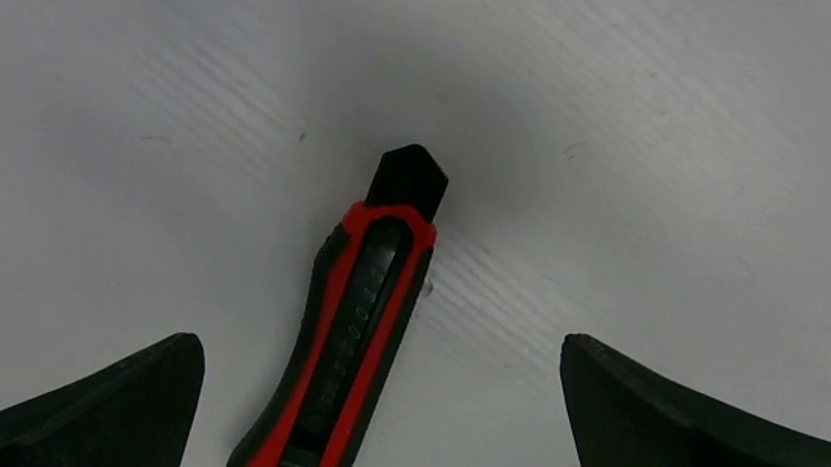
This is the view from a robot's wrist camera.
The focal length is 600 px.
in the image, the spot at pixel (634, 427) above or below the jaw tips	below
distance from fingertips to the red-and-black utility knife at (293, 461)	0.077 meters
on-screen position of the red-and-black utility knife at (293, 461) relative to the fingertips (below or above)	below
